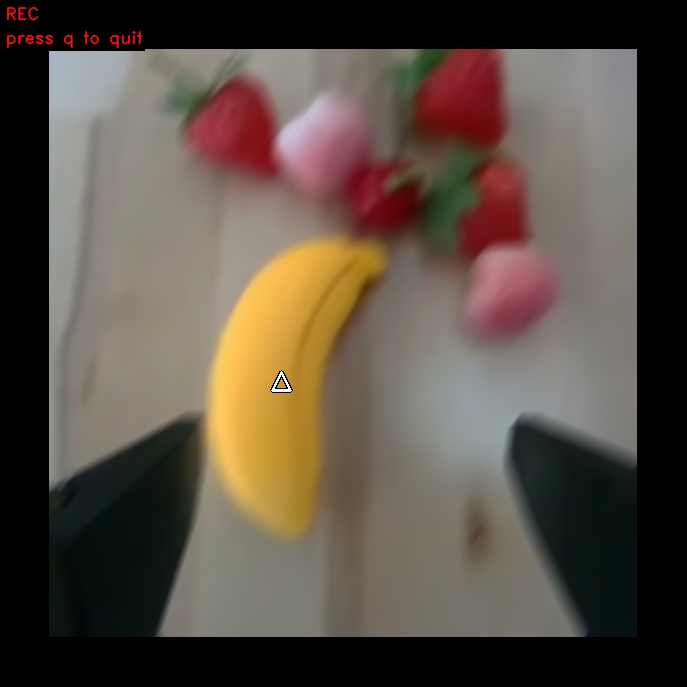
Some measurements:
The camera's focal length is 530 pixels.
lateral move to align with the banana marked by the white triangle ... Left by 19 mm.
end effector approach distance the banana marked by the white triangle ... 46 mm.
